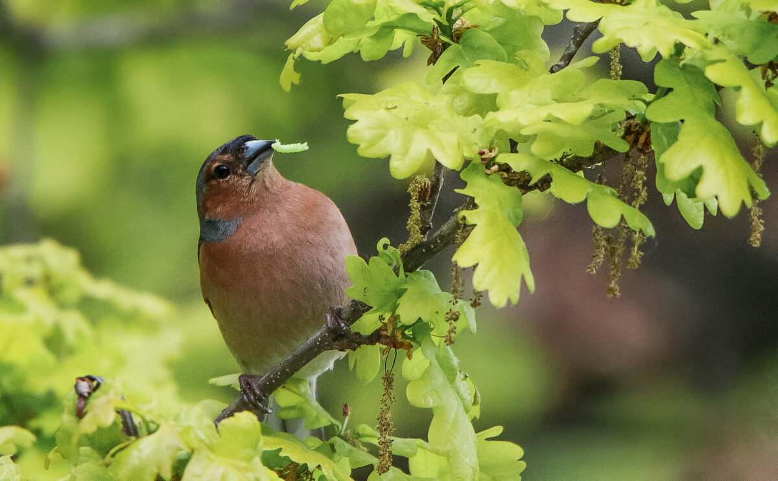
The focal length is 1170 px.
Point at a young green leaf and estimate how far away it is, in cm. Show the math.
Pixel: (581, 190)
Edges: (505, 153), (654, 233)
Size in the image = sqrt((654 - 505)^2 + (233 - 153)^2) = 169 px
Real size: about 5.8 cm
Depth = focal length * real size / size in the image = 1170 * 5.8 / 169 = 40.2 cm
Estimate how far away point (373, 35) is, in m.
0.458
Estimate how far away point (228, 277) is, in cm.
61.1
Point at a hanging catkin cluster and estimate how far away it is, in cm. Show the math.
Pixel: (622, 230)
Edges: (608, 294), (641, 151)
Size in the image = sqrt((641 - 608)^2 + (294 - 151)^2) = 147 px
Real size: about 5.4 cm
Depth = focal length * real size / size in the image = 1170 * 5.4 / 147 = 43.0 cm
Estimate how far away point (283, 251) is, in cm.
59.9
